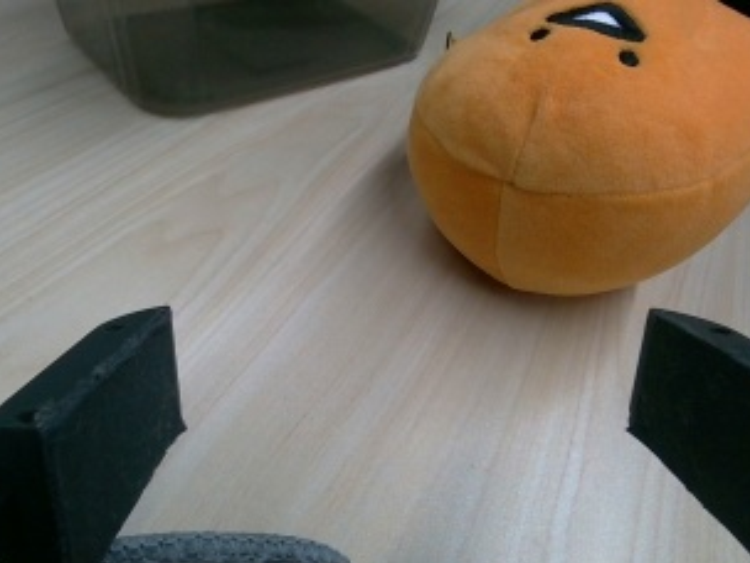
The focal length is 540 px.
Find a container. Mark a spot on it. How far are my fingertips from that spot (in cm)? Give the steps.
Where the fingertips would meet: at (403, 332), depth ≈ 11.4 cm
Container: at (196, 55), depth ≈ 25.7 cm
Ahead = object depth - fingertip depth = 25.7 - 11.4 = 14.3 cm
Right of the fingertips ≈ -8.8 cm
Down from the fingertips ≈ -12.4 cm
Distance = √(ahead² + right² + down²) = √(14.3² + (-8.8)² + (-12.4)²) = 20.9 cm
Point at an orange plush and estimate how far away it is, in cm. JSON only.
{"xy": [598, 124], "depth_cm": 14.7}
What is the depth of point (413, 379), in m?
0.183
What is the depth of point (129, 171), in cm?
23.5
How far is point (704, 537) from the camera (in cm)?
15.9
